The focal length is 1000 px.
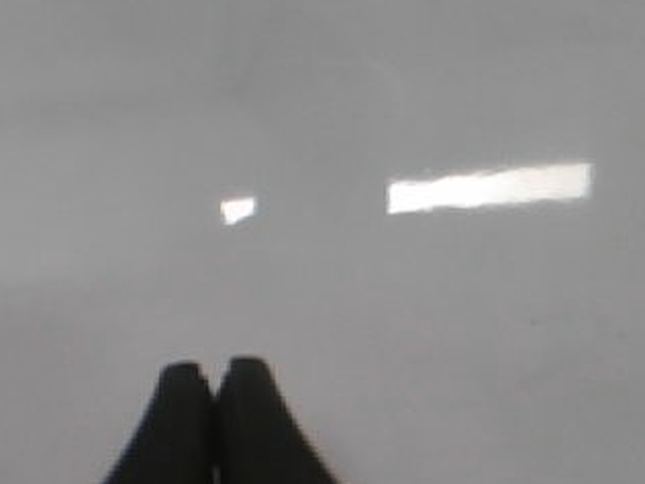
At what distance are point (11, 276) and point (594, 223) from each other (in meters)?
0.103

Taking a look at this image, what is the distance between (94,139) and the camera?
0.575ft

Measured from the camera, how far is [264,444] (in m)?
0.093

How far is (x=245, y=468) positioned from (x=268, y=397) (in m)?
0.015

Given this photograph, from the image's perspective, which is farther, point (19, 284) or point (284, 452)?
point (19, 284)

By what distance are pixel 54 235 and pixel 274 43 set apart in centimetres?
5.3

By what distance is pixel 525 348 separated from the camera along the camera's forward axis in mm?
180

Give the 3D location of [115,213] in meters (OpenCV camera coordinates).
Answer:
(-0.037, -0.005, 0.177)

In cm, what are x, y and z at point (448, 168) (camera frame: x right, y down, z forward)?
(2.2, -1.3, 17.6)

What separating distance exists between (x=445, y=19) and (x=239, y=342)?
0.220ft

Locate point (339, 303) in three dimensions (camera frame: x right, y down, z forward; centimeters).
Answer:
(0.3, 1.1, 17.9)

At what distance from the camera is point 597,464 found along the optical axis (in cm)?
18.3

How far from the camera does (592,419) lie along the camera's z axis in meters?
0.182

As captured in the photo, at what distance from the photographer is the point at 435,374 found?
18.1 cm

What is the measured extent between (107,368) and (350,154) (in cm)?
5.9

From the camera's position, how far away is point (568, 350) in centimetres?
18.0

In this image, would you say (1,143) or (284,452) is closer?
(284,452)

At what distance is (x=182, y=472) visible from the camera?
0.088m

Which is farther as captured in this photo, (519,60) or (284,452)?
(519,60)

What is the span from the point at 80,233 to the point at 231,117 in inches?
1.37

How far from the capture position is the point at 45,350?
0.593 ft
